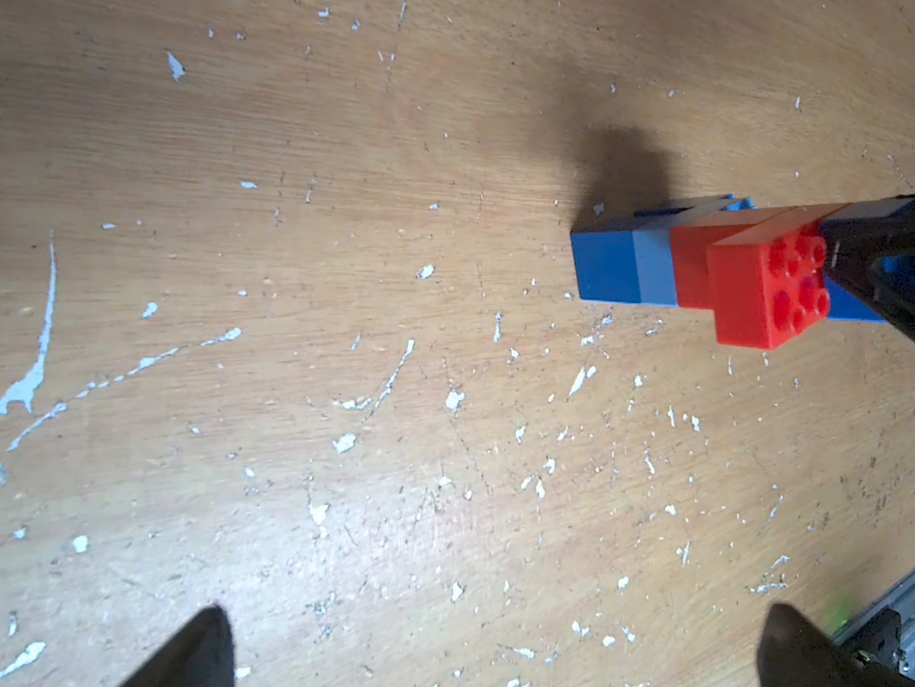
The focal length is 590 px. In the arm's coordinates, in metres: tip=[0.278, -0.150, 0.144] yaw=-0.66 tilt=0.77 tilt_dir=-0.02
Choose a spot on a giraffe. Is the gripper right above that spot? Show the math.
Giraffe: pixel (713, 278)
Spot straight below the gripper: (238, 445)
Gap right in the image: about 0.134 m
Gap up in the image: about 0.053 m
Image right, in the arm's axes = (cos(yaw), sin(yaw)) = (cos(-0.66), sin(-0.66)) = (0.790, -0.613)
Image up, in the arm's axes = (-sin(yaw), cos(yaw)) = (0.613, 0.790)
Move = gap right * image right + gap up * image up = 0.134 * (0.790, -0.613) + 0.053 * (0.613, 0.790) = (0.138, -0.040) m
New position = tip + move = (0.278, -0.150) + (0.138, -0.040) = (0.416, -0.190) m
Distance to move = sqrt(0.138^2 + (-0.040)^2) = 0.144 m
Lined up (within 0.02 m)? 0.144 >= 0.02, so no
